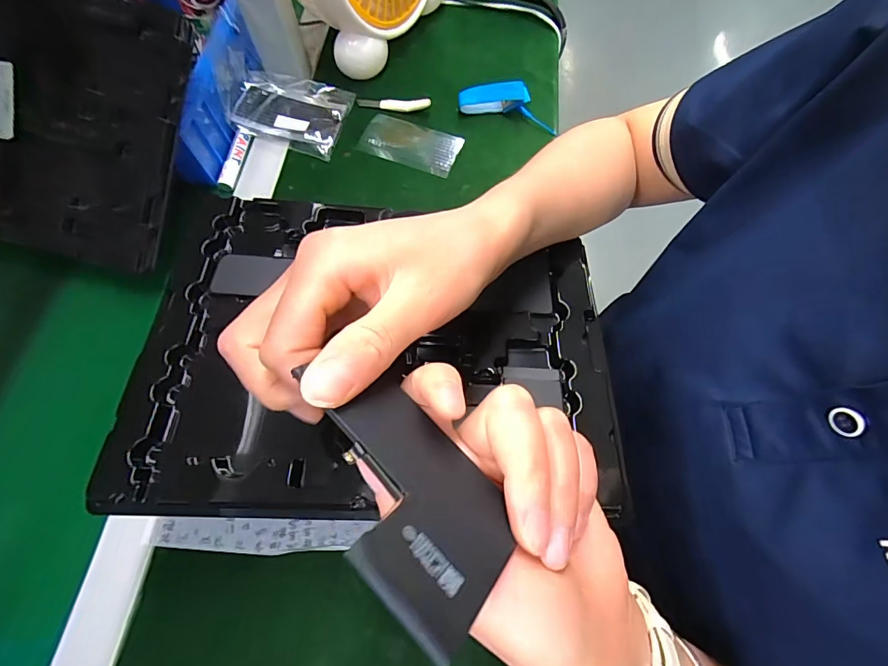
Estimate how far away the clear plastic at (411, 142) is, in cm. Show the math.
Opposite edges: (364, 129), (456, 160)
Physical size ≈ 11.0 cm
Apparent size = √((456 - 364)² + (160 - 129)²) = 97 px
Focal length ≈ 430 px
Depth = focal length · physical size / apparent size = 430 · 11.0 / 97 = 48.8 cm
